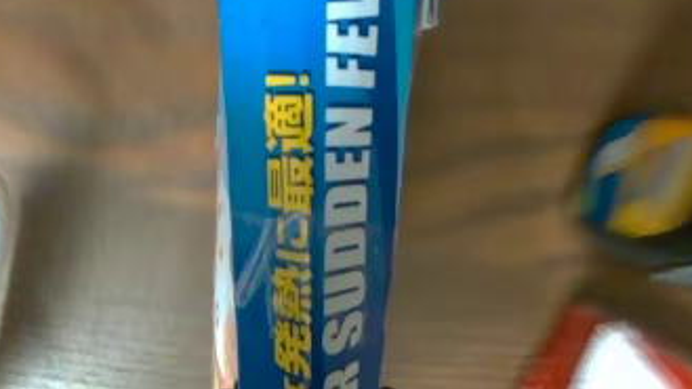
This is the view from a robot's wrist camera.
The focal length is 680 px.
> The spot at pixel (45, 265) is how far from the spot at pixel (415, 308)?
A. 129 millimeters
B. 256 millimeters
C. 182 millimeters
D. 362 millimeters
A.
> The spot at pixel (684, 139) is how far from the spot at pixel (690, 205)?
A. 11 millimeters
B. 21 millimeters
B.
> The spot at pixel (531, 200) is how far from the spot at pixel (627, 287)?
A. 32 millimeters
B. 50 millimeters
B.
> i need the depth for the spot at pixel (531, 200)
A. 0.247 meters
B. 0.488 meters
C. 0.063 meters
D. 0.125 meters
A.
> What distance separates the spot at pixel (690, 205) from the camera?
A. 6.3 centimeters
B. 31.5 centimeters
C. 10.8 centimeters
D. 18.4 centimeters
D.
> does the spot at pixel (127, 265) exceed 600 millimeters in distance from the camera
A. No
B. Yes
A.
